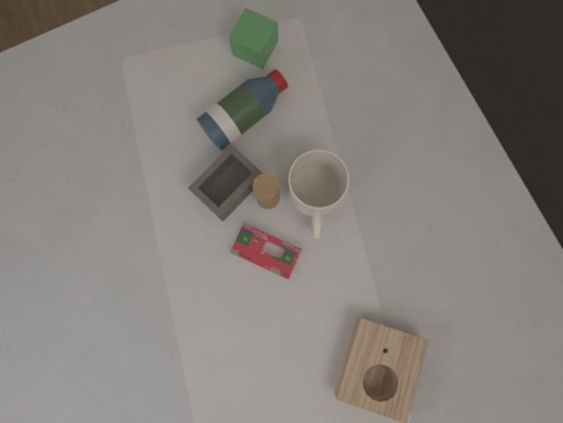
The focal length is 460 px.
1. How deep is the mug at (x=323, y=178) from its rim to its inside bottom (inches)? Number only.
2.6
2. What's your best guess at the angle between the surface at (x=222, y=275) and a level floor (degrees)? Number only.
0
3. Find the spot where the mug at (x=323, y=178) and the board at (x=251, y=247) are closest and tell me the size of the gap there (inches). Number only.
1.0
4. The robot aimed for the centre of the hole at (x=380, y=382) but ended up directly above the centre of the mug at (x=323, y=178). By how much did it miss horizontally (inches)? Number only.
9.8
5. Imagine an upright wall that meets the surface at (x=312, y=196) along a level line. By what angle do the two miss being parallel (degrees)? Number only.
90
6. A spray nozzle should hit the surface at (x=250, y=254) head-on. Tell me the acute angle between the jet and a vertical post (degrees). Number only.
0
